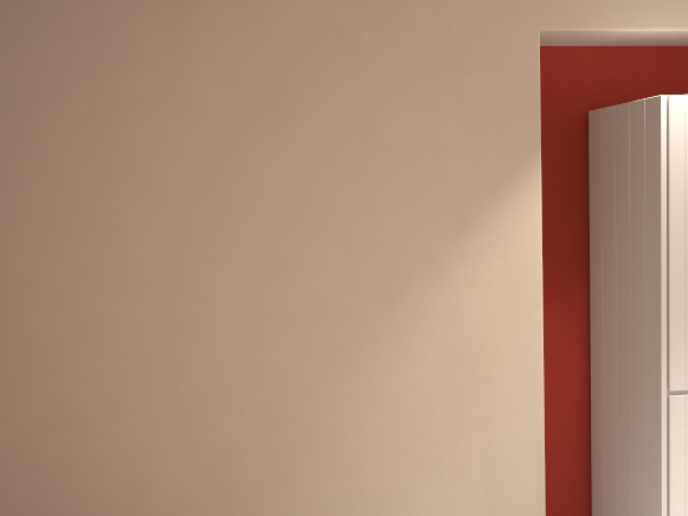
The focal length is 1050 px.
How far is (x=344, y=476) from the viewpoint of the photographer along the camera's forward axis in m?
4.63

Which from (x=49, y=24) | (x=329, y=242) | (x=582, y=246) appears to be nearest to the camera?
(x=49, y=24)

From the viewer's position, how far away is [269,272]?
4527 millimetres

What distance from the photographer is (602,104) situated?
5.28 m

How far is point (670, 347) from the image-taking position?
4.60 metres

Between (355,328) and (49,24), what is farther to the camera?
(355,328)

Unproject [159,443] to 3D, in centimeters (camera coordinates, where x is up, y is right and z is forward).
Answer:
(-79, -79, 445)

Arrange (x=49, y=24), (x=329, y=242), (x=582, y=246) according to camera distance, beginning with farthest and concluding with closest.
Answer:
(x=582, y=246)
(x=329, y=242)
(x=49, y=24)

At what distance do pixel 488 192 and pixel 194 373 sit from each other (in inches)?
60.0

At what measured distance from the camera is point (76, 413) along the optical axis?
14.4ft

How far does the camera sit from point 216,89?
445 centimetres

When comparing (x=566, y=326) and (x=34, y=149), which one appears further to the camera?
(x=566, y=326)

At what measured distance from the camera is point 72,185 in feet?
14.2

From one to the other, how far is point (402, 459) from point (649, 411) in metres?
1.13

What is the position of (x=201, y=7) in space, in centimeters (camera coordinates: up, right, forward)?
(105, -59, 442)

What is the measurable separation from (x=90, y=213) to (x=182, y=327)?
0.61 m

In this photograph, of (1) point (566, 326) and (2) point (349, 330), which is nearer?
(2) point (349, 330)

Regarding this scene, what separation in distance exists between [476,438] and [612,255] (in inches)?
43.4

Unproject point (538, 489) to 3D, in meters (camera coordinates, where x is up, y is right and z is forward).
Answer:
(-1.07, 0.89, 4.83)

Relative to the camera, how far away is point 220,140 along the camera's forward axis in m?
4.46

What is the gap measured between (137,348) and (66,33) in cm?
133

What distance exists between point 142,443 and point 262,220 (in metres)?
1.08

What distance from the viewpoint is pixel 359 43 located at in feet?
15.0
